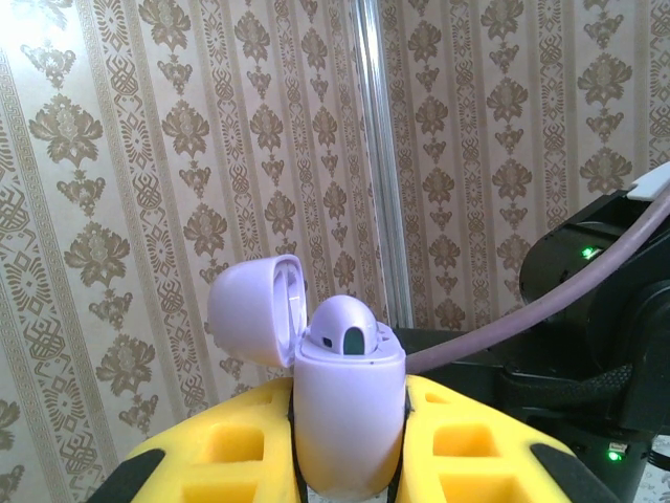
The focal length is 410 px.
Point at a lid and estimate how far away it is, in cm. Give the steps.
Location: (257, 306)
Opposite edges: (257, 260), (257, 363)
Span in the image = 363 - 260 = 103 px
Physical span: about 1.8 cm
Depth = focal length * physical span / span in the image = 410 * 1.8 / 103 = 7.2 cm
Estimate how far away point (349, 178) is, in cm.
80.7
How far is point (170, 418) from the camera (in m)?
0.53
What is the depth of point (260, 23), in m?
0.63
